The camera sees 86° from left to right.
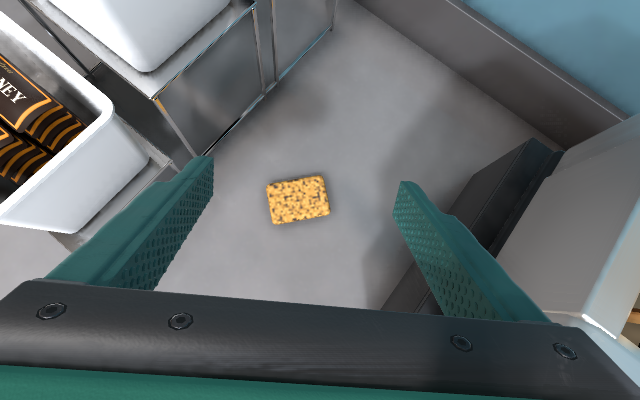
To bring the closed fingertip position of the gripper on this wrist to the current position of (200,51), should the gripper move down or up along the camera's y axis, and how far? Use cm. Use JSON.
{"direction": "up", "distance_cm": 13.7}

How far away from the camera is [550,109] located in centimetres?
51.5

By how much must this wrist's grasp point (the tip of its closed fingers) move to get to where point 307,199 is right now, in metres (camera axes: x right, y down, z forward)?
(-0.010, 0.007, 0.275)

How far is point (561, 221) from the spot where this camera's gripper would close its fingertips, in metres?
0.207

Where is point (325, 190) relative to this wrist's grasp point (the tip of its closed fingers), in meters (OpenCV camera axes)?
(0.016, -0.006, 0.283)

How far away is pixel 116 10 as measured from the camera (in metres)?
0.247

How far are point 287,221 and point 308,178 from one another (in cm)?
6.8

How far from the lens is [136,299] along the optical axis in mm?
72

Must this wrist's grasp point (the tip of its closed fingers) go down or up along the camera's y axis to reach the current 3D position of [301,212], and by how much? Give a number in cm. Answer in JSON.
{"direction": "down", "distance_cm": 2.5}

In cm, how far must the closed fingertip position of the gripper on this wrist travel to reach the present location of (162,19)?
20.6

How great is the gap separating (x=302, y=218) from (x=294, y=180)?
56 mm

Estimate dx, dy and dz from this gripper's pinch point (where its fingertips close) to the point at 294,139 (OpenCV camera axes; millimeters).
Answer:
(-31, -84, 312)

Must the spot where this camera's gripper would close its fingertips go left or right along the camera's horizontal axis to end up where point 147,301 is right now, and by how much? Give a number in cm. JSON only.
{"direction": "left", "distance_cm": 2.8}

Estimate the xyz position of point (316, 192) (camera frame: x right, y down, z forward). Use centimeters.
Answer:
(-0.5, -1.1, 48.6)

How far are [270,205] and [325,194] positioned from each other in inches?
3.09

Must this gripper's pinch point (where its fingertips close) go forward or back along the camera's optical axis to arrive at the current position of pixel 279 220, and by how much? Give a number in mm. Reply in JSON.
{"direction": "forward", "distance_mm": 265}

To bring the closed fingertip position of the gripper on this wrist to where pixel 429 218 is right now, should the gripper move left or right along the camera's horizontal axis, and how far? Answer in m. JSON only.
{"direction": "right", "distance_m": 0.059}

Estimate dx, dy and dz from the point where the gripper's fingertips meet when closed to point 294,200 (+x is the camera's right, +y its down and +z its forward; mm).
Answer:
(-28, 8, 273)

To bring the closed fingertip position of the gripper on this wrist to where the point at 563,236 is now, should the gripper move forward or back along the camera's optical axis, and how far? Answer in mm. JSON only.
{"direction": "forward", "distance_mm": 46}

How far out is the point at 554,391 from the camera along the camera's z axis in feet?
0.216
